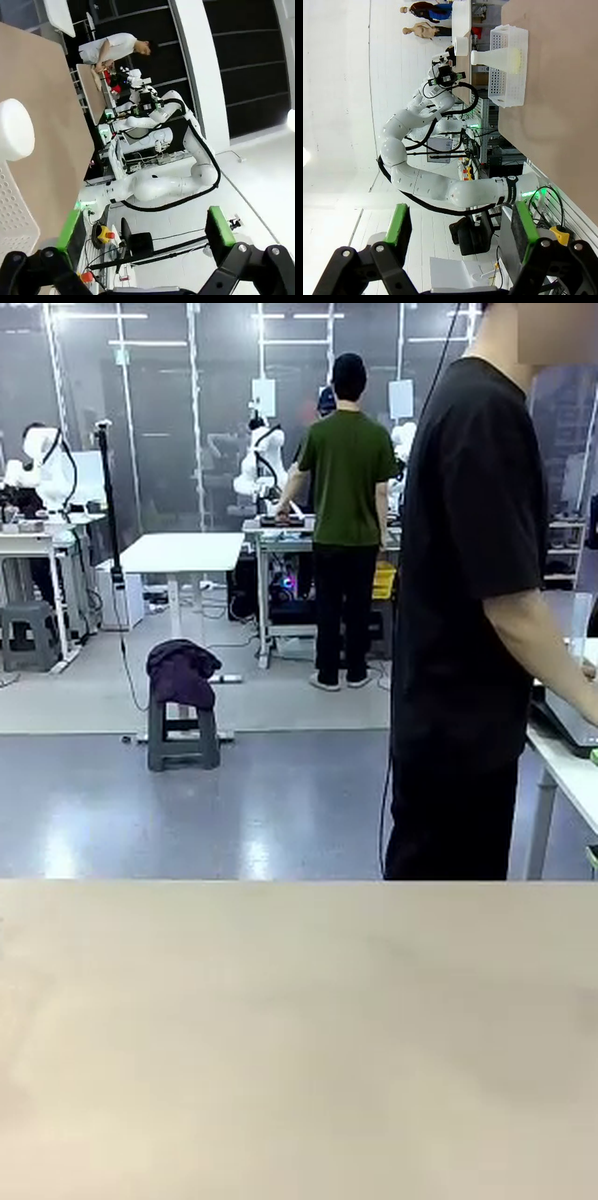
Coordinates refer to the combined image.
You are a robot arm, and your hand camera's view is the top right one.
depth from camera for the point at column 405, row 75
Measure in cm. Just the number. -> 470.0
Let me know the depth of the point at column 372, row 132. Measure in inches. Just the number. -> 198.8
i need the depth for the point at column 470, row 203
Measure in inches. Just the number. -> 32.9
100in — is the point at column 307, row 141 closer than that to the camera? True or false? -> False
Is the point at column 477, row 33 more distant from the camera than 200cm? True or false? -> True
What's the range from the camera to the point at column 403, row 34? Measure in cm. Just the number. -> 437.4
